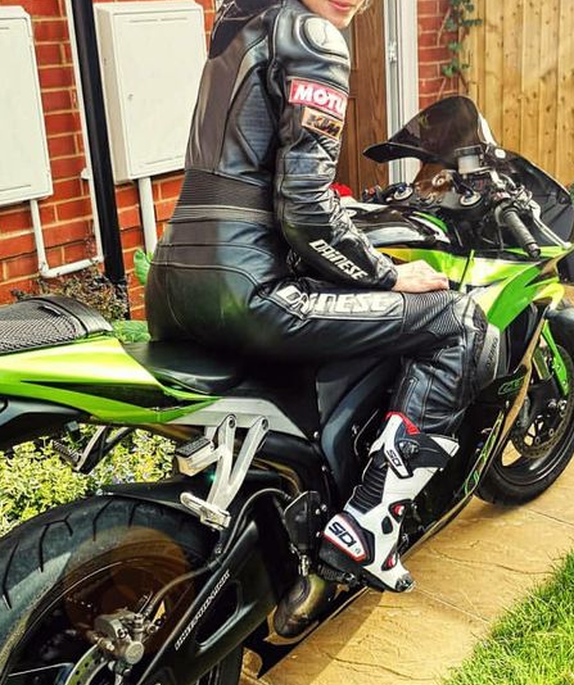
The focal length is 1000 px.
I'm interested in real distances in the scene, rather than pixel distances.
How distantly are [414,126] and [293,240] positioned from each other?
946 mm

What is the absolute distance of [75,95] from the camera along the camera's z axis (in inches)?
173

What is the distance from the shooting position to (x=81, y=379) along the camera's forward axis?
1887 millimetres

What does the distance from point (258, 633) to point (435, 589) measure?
842 mm

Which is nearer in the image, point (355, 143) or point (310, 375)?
point (310, 375)

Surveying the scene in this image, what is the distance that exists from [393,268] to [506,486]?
1.32m

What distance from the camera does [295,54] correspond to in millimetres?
2142

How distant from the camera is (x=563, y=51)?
6500 mm

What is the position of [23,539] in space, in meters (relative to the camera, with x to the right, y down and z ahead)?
(-0.50, 0.37, 1.91)

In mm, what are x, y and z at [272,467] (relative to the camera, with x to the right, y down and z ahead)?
(-32, 288, 2302)

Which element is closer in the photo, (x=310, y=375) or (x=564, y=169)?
(x=310, y=375)

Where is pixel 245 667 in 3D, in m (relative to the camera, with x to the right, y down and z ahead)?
(-0.11, 0.92, 2.84)

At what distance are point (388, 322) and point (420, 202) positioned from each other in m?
0.74

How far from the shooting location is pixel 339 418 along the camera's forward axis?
2461 mm

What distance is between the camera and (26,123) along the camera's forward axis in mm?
4089

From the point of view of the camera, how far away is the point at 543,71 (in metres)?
6.63

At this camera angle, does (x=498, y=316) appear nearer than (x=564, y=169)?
Yes

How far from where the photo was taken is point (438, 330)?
2.43 metres

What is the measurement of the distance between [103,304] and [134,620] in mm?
2496

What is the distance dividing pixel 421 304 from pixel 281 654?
0.93 m

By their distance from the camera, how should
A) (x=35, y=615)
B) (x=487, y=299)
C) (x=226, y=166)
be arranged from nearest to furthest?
1. (x=35, y=615)
2. (x=226, y=166)
3. (x=487, y=299)

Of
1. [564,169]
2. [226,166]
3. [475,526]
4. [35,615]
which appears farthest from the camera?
[564,169]

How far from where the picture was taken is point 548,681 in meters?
2.53
